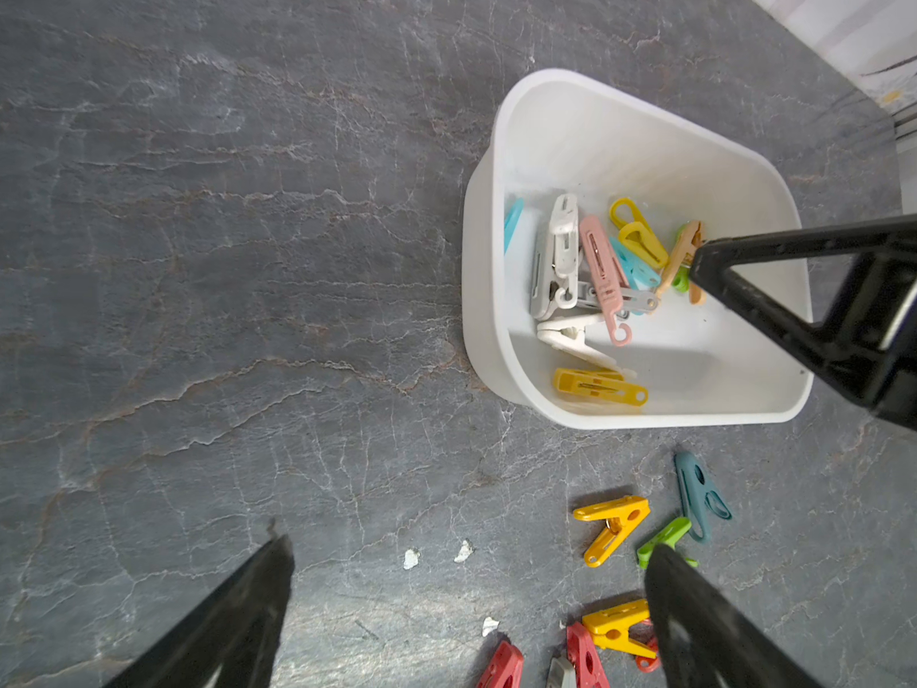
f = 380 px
Which of the two gets the smaller horizontal pixel coordinate, the teal clothespin @ (694, 481) or the red clothespin @ (507, 663)? the red clothespin
To move the view from the teal clothespin @ (694, 481) over to the red clothespin @ (507, 663), should the frame pan right or left? left
